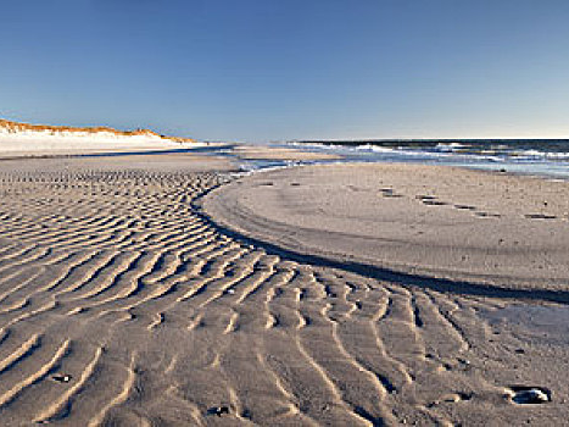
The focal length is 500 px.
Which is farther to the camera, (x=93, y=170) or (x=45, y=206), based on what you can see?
(x=93, y=170)

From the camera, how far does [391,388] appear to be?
2600 millimetres

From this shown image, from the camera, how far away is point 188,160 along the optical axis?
77.0 feet

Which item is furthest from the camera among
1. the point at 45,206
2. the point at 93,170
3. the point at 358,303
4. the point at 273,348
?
the point at 93,170

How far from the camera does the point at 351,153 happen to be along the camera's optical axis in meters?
36.9

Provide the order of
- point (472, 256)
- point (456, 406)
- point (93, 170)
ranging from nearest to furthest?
point (456, 406) → point (472, 256) → point (93, 170)

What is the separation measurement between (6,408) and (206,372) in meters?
0.98

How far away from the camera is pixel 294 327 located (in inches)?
132

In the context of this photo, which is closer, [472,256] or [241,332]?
[241,332]

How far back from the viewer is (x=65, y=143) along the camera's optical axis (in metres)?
47.0

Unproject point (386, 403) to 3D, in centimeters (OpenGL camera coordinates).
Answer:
(48, -91, -246)

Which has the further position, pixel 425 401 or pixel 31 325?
pixel 31 325

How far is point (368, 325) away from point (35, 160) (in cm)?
2337

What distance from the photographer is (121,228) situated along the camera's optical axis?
647 cm

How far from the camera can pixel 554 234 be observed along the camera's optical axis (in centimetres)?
614

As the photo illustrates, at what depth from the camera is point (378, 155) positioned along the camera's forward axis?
106 feet

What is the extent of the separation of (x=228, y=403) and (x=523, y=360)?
1.74 metres

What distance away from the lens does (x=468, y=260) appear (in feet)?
16.6

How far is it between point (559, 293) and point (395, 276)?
1248mm

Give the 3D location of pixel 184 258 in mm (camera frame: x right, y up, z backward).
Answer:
(-1050, -462, -5114)

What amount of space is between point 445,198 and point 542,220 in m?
2.33

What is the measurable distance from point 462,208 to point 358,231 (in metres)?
2.58

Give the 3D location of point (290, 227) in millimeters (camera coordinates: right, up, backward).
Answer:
(57, -183, -6590)
